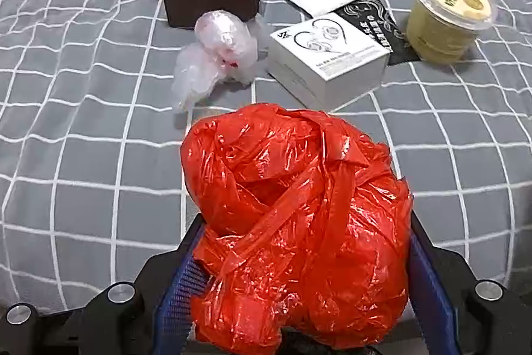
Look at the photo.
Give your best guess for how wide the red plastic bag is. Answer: 5.7cm
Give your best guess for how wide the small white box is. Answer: 8.7cm
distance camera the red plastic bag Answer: 9.2cm
